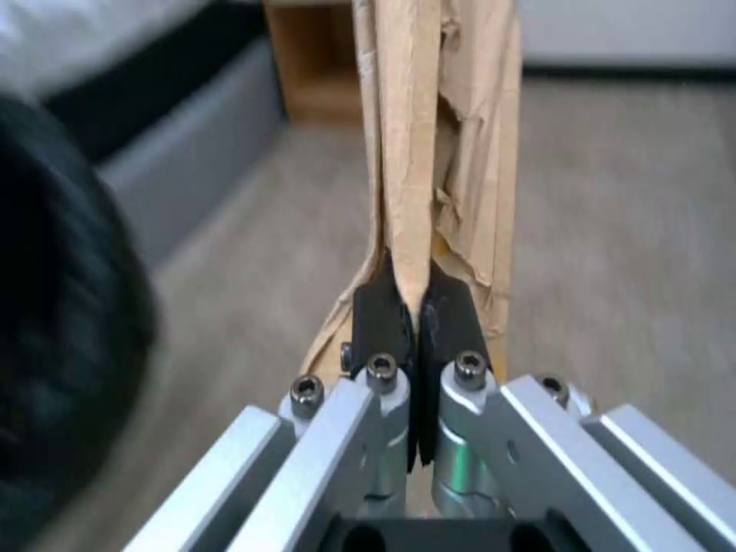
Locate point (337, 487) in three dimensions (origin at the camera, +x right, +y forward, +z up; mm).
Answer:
(-6, 68, -29)

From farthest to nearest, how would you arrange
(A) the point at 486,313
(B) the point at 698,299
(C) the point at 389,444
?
(B) the point at 698,299, (A) the point at 486,313, (C) the point at 389,444

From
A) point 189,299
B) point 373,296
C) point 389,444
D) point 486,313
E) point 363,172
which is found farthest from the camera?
point 363,172

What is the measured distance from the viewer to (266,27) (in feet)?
3.302

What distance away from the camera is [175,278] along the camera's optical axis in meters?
0.849

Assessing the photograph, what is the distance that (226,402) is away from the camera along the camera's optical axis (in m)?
0.638

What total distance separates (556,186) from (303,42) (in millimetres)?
761

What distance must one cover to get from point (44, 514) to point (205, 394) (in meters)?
0.433

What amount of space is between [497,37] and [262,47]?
1023mm

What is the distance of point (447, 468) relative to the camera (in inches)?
3.69

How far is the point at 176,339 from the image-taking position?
29.33 inches

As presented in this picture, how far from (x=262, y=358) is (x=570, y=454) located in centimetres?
66.6

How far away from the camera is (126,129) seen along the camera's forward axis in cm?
72.2

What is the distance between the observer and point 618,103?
1037mm

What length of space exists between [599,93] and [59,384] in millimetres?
1300

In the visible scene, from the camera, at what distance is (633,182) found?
0.826m

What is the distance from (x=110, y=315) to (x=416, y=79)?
0.246 m

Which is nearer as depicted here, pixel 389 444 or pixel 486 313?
pixel 389 444

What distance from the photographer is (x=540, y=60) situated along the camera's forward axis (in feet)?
3.538

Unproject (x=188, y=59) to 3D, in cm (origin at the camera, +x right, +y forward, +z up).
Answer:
(-39.8, 81.7, 35.9)

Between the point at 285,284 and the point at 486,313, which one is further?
the point at 285,284

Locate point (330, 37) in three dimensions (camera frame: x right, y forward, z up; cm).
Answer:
(-12.4, 121.4, 58.7)
